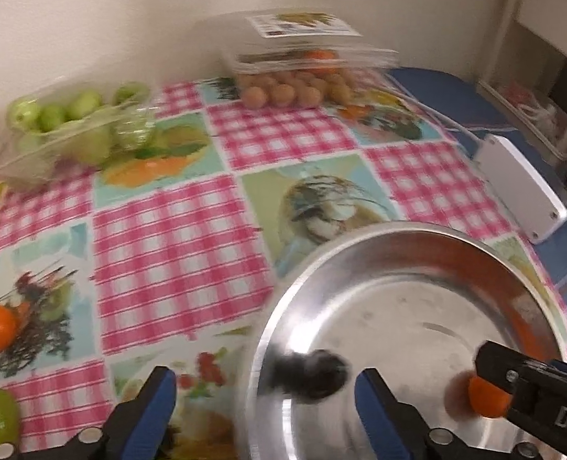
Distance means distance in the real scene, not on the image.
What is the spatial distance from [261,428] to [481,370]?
0.117 metres

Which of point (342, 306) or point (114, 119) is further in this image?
point (114, 119)

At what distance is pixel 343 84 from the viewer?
34.4 centimetres

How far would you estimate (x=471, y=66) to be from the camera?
1.592 ft

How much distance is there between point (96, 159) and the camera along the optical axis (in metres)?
0.259

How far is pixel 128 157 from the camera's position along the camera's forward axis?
0.925 feet

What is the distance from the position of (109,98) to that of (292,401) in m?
0.358

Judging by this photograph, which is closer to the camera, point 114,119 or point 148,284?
point 148,284

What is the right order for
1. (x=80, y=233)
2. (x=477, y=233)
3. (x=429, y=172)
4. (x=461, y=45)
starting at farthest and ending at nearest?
1. (x=461, y=45)
2. (x=429, y=172)
3. (x=477, y=233)
4. (x=80, y=233)

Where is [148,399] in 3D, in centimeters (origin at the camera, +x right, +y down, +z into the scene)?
(-4.1, 5.0, 8.1)

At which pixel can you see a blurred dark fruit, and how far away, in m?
(312, 373), 0.165 m

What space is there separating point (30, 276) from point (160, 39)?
0.303 metres

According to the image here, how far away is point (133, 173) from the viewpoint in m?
0.263

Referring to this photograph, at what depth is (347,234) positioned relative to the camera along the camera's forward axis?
7.77 inches

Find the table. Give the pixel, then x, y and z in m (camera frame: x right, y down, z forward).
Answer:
(173, 241), at (-0.080, 0.007, 0.225)

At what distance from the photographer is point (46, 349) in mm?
168

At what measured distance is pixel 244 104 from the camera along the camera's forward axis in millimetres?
329

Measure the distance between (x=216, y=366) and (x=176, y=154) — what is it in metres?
0.192

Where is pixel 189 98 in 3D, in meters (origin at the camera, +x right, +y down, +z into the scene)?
(-0.107, -0.160, 0.349)
